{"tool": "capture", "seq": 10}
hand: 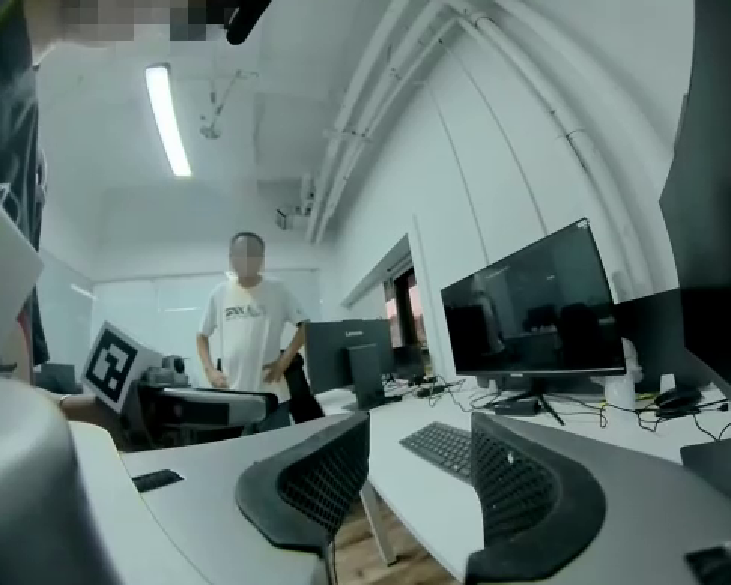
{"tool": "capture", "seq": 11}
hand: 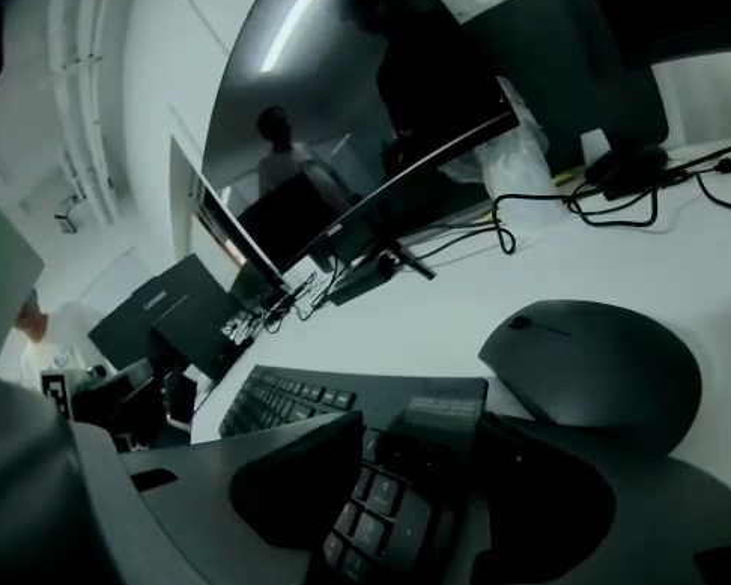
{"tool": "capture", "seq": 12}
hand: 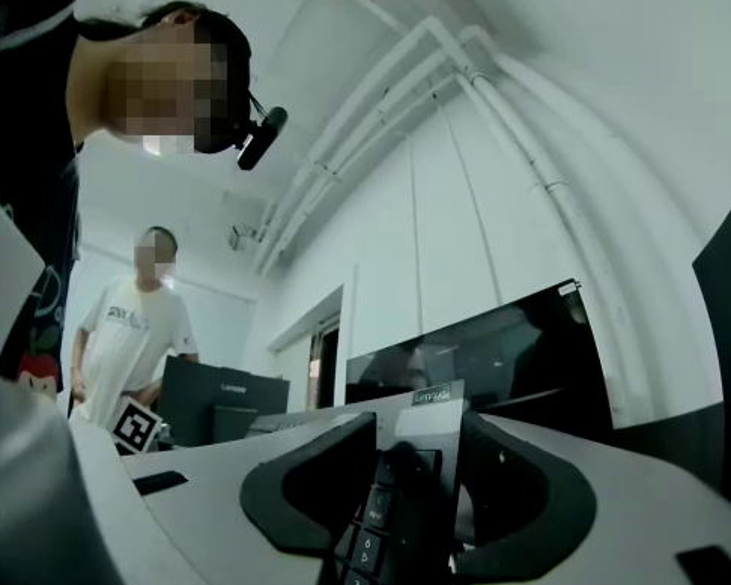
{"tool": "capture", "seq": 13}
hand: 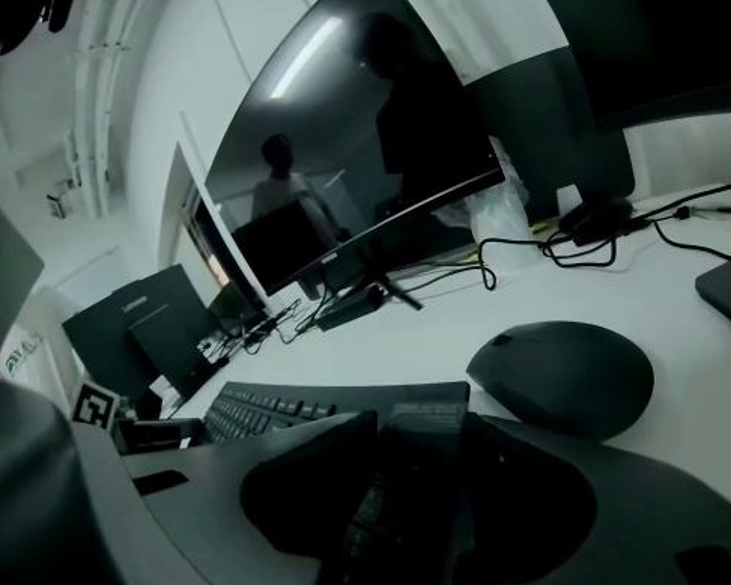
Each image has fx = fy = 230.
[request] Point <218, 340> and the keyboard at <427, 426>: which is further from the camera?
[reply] point <218, 340>
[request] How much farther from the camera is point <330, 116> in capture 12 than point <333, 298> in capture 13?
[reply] 4.9 feet
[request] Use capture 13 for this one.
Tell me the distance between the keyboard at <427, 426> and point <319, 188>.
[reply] 1.2 feet
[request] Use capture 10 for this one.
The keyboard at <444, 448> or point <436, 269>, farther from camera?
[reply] point <436, 269>
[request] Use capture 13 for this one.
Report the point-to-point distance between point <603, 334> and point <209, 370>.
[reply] 3.2 feet
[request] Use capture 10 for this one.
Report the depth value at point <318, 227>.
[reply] 11.1 feet
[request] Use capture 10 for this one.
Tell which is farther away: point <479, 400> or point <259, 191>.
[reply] point <259, 191>
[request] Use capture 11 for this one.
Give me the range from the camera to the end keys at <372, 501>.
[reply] 0.3 feet
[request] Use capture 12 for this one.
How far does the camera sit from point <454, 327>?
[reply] 1.2 feet
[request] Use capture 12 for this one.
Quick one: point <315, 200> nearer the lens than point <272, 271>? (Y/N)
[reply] Y
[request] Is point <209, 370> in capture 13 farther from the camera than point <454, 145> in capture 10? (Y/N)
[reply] N
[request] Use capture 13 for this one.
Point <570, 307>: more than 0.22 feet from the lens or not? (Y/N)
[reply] Y
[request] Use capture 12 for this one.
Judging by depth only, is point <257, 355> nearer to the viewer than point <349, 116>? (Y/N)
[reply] N
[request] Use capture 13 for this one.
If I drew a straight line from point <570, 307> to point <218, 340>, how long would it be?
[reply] 5.0 feet
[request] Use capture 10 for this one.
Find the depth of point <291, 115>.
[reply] 7.7 feet
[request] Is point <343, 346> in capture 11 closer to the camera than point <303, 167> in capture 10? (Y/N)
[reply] Y
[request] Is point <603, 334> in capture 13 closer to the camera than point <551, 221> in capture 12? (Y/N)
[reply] Y
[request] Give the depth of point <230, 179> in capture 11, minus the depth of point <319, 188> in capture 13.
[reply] 0.4 feet
